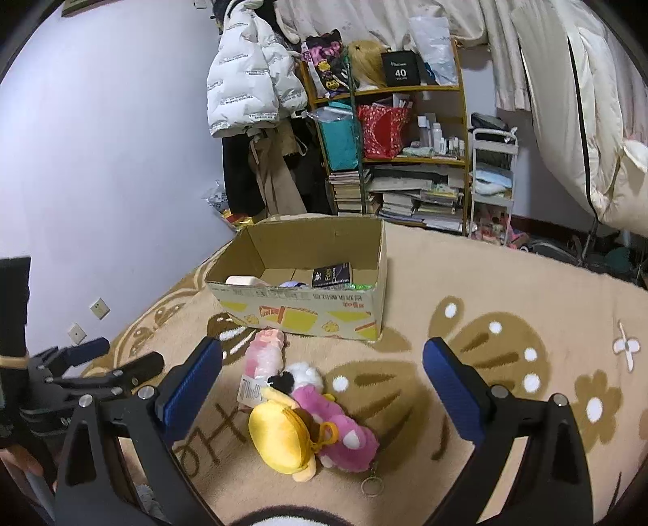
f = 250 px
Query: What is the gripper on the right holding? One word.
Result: Nothing
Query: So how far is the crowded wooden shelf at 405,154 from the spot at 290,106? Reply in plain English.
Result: approx 56 cm
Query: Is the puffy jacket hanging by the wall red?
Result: No, it's white.
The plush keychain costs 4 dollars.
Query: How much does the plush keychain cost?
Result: The plush keychain costs 4 dollars.
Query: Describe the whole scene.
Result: Two black robot grippers with blue pads reach over a beige surface covered in a floral patterned blanket. Small colourful plush toys lie in front of an open cardboard box holding a few items. Behind it are a crowded shelf, hanging clothes and a pale wall.
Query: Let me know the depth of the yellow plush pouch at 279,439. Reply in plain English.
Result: I'd say 20 cm.
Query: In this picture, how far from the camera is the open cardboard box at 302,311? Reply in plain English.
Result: Close to 32 cm.
